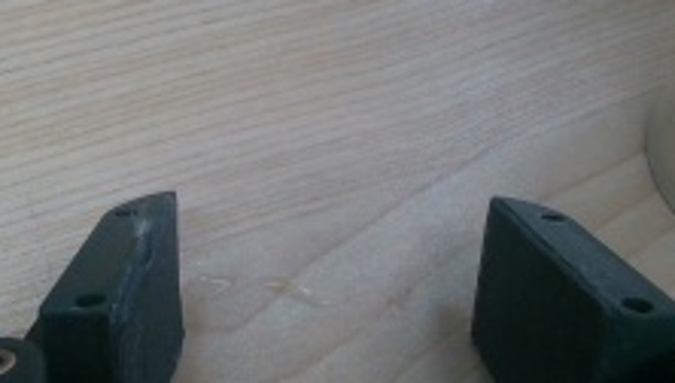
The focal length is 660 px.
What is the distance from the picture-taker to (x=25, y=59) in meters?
0.132

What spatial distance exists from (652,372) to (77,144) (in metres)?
0.101

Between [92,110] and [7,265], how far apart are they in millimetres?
35

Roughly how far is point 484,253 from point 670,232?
0.165 feet

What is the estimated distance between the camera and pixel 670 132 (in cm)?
12.9

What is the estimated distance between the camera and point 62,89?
0.129 m

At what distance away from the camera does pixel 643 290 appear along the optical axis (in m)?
0.075

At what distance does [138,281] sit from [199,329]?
0.036 meters

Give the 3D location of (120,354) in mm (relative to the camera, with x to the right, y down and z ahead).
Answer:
(-23, 17, 65)

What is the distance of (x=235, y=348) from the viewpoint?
10.5 centimetres

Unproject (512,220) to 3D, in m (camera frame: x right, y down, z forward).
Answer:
(0.023, 0.004, 0.091)

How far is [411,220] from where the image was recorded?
12.1 centimetres

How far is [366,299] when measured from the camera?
0.112m

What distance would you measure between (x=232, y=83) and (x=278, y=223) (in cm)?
3.4

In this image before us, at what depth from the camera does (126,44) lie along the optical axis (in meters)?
0.136

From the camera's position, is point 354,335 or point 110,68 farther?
point 110,68

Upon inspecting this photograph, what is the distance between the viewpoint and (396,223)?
0.121 meters

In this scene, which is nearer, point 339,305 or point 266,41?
point 339,305

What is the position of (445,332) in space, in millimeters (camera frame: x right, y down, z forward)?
(18, 24, 111)
